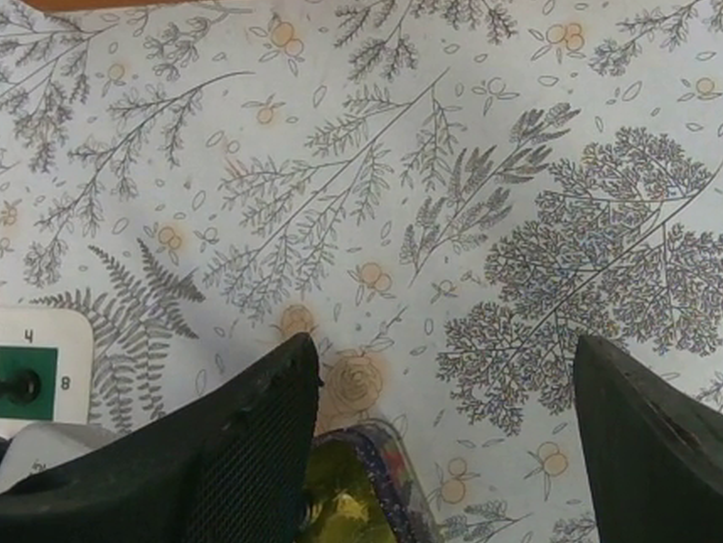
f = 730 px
**How far from the camera would you say the point at x=540, y=518 is? Give it in cm.**
~31.6 centimetres

**Which one's further back, the point at x=228, y=451 or the point at x=577, y=467?**
the point at x=577, y=467

**So how far away from us is the point at x=388, y=150 in this picture? Give it in cm.**
~35.2 centimetres

**Find the depth of the point at x=565, y=376. Give it in cm.**
~31.8 centimetres

**9 centimetres — is the point at x=302, y=373 closer than that to the camera?**
nope

**Along the viewing direction, how far away is the point at x=211, y=41? Give it in cm.**
~38.6 centimetres

